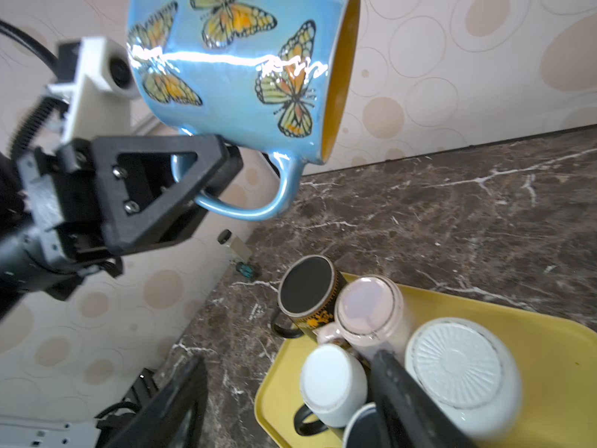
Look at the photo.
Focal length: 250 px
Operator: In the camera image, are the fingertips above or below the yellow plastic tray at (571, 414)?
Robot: above
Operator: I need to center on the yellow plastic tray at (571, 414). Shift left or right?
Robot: right
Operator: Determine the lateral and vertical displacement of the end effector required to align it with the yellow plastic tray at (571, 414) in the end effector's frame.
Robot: 0.261 m to the right, then 0.165 m down
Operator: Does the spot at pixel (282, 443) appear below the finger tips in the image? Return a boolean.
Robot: true
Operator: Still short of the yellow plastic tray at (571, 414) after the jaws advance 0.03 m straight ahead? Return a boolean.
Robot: true
